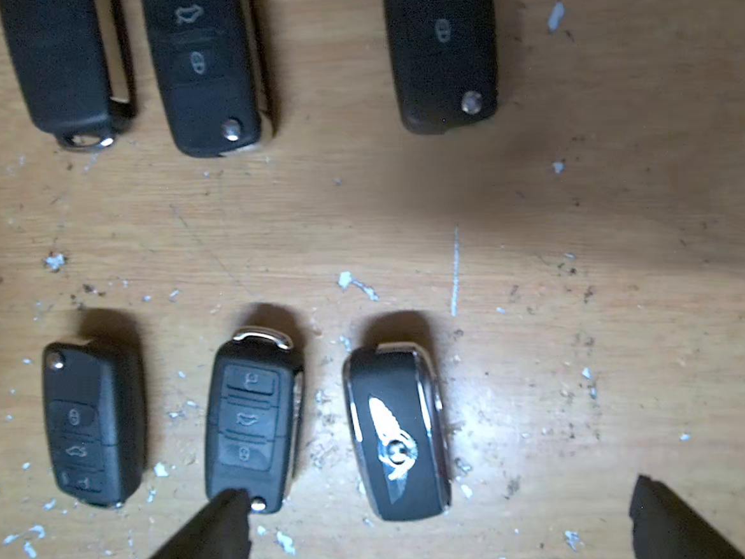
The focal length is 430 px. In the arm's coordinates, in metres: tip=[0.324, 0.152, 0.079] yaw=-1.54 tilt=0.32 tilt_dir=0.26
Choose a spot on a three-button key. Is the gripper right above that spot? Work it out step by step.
Three-button key: pixel (249, 416)
Where the gripper would land: (446, 375)
Error right in the picture ~ -0.071 m
Error up in the picture ~ -0.011 m
Picture right, in the arm's axes = (cos(yaw), sin(yaw)) = (cos(-1.54), sin(-1.54)) = (0.031, -1.000)
Picture up, in the arm's axes = (-sin(yaw), cos(yaw)) = (1.000, 0.031)
Move = error right * picture right + error up * picture up = -0.071 * (0.031, -1.000) + (-0.011) * (1.000, 0.031) = (-0.013, 0.071) m
Goal = tip + move = (0.324, 0.152) + (-0.013, 0.071) = (0.311, 0.223) m
Length of the move = sqrt((-0.013)**2 + 0.071**2) = 0.072 m
Lined up (within 0.02 m)? 0.072 >= 0.02, so no
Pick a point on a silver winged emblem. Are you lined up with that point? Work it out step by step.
Silver winged emblem: pixel (399, 435)
Where the gripper would land: (446, 375)
Error right in the picture ~ -0.016 m
Error up in the picture ~ -0.015 m
Picture right, in the arm's axes = (cos(yaw), sin(yaw)) = (cos(-1.54), sin(-1.54)) = (0.031, -1.000)
Picture up, in the arm's axes = (-sin(yaw), cos(yaw)) = (1.000, 0.031)
Move = error right * picture right + error up * picture up = -0.016 * (0.031, -1.000) + (-0.015) * (1.000, 0.031) = (-0.015, 0.016) m
Goal = tip + move = (0.324, 0.152) + (-0.015, 0.016) = (0.309, 0.168) m
Length of the move = sqrt((-0.015)**2 + 0.016**2) = 0.022 m
Lined up (within 0.02 m)? 0.022 >= 0.02, so no
